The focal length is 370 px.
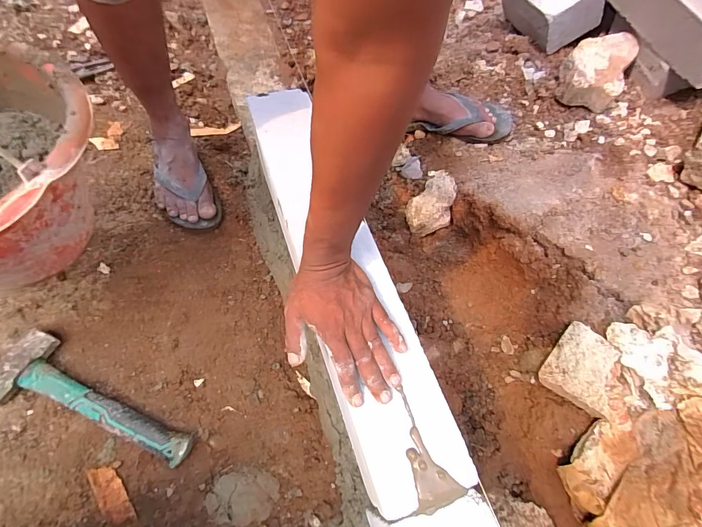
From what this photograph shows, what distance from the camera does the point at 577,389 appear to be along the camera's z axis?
20.04 inches

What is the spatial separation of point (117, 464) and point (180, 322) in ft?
0.690

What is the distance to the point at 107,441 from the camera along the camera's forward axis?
1.706 ft

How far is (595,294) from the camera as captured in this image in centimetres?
58.2

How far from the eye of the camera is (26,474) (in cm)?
49.5

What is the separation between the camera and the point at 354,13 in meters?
0.215

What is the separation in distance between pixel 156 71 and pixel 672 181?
901mm

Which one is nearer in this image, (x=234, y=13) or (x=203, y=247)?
(x=203, y=247)

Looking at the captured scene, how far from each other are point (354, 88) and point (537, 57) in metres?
0.871

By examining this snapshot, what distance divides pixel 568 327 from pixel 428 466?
0.343 metres

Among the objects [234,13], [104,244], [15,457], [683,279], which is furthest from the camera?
[234,13]

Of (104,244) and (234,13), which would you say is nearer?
(104,244)

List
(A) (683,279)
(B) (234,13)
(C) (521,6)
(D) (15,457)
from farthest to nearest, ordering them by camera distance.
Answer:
(B) (234,13), (C) (521,6), (A) (683,279), (D) (15,457)

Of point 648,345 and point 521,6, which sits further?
point 521,6

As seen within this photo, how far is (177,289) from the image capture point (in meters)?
0.636

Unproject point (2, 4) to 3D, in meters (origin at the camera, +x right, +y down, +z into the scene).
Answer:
(-0.948, -0.704, 0.999)

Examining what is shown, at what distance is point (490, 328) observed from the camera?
661 mm

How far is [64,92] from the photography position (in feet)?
1.364

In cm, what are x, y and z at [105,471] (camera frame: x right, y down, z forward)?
(-33.7, 28.6, 50.5)

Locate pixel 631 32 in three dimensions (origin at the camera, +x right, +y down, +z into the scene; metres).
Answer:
(0.598, -0.492, 0.782)

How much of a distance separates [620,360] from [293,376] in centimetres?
50.2

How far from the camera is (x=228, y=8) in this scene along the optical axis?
1.139 meters

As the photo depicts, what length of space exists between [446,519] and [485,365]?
31.6cm
